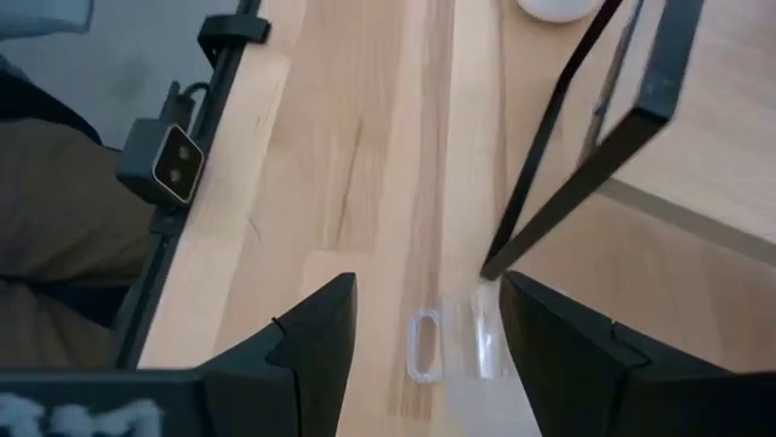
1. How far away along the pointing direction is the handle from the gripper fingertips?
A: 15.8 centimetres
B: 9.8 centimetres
B
